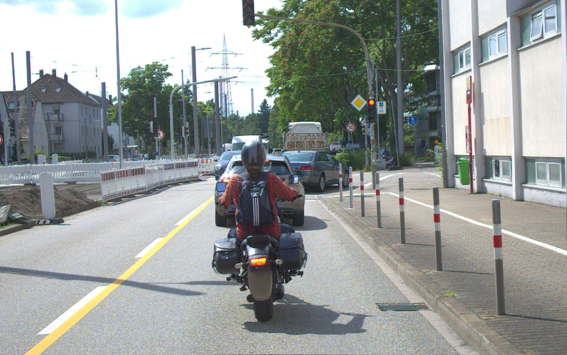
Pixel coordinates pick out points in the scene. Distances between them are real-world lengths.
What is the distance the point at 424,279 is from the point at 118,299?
11.0 feet

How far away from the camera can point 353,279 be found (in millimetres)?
12300

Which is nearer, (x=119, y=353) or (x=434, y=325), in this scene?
(x=119, y=353)

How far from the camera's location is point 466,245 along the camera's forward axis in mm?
14326

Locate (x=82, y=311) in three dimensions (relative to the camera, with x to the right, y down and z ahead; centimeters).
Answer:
(-196, 134, 997)

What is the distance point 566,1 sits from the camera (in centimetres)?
2029

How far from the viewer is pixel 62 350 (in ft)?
26.4

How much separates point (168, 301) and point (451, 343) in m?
3.47

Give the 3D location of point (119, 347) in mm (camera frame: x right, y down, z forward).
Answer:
(-1297, 1377, 8075)

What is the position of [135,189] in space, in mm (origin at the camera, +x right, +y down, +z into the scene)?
(-5155, 540, 35780)

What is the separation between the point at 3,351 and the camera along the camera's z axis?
8143 millimetres

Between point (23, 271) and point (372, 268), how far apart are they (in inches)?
188

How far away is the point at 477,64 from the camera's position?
97.2 feet

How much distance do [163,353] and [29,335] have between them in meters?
1.56

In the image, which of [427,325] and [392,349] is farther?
[427,325]

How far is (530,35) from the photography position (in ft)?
76.3

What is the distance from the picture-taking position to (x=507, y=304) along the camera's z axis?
916 cm

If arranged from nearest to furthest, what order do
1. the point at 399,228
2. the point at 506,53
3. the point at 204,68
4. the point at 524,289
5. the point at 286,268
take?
1. the point at 286,268
2. the point at 524,289
3. the point at 399,228
4. the point at 506,53
5. the point at 204,68

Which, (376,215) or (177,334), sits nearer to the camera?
(177,334)

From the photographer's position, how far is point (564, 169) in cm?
2099

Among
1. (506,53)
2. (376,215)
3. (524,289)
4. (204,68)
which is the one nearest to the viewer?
(524,289)

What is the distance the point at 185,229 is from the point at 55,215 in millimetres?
5520

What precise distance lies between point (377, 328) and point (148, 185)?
96.5 ft
